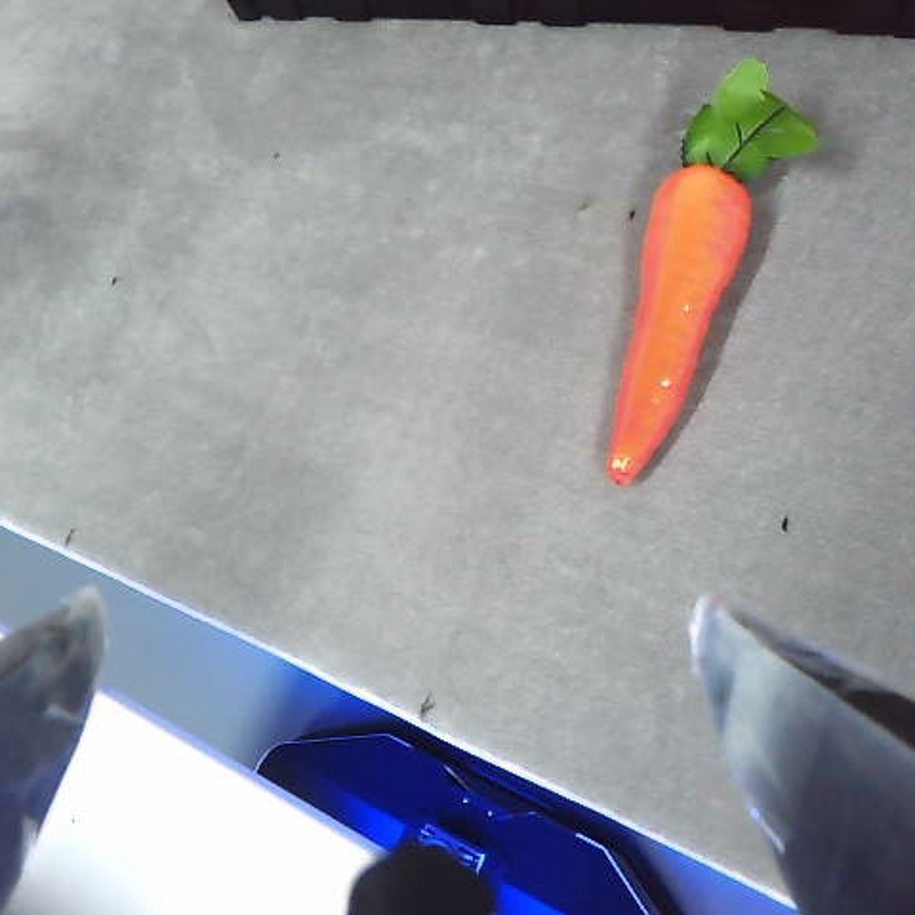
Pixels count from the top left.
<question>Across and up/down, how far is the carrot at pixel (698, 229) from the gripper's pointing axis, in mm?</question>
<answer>122 millimetres to the right, 30 millimetres up.</answer>
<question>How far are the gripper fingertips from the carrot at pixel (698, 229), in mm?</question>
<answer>About 282 millimetres.</answer>
